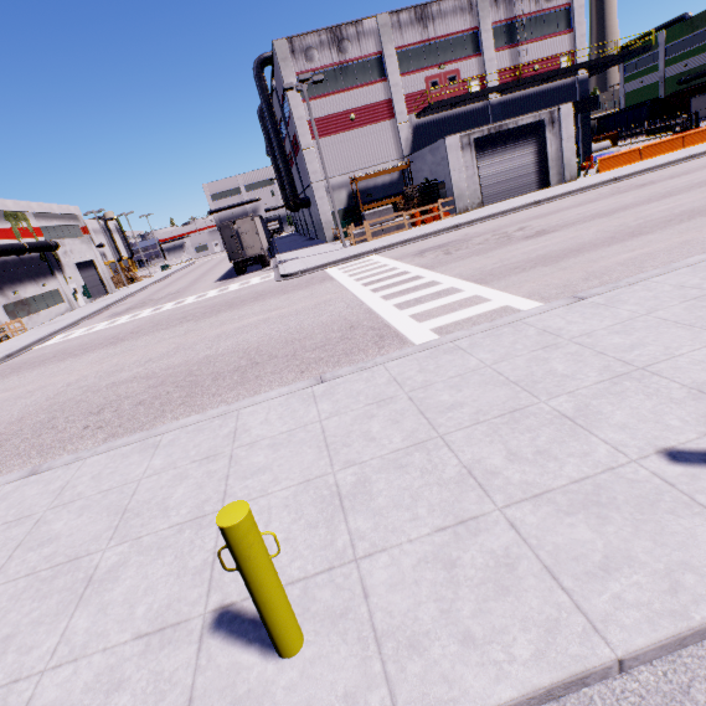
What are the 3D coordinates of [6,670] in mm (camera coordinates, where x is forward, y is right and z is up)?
(3198, -2826, -2585)

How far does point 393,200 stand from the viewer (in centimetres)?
3172

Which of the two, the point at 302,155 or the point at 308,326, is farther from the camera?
the point at 302,155

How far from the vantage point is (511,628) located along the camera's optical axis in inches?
104

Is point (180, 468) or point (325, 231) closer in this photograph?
point (180, 468)

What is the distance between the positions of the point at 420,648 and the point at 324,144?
34199 millimetres

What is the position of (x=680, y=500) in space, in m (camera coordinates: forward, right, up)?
(3.19, 2.51, -1.13)

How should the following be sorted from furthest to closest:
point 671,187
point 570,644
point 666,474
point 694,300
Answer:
point 671,187 > point 694,300 > point 666,474 > point 570,644

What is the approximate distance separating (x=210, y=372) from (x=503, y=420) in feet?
24.4

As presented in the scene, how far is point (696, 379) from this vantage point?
4513 mm

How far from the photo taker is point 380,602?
3.00 meters

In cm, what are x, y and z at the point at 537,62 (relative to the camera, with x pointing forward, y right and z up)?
(3258, 1513, 2388)

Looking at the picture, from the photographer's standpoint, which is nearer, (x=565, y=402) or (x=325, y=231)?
(x=565, y=402)

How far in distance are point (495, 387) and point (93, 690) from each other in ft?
16.2

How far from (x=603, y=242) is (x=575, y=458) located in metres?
10.4

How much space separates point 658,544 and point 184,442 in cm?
577

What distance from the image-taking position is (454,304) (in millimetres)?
9979

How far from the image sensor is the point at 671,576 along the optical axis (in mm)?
2703

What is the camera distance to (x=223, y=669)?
2.81m

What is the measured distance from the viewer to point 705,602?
2525 mm

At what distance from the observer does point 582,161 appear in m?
35.8

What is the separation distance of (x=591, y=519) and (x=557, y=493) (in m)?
0.34

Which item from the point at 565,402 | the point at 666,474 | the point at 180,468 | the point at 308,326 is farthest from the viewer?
the point at 308,326
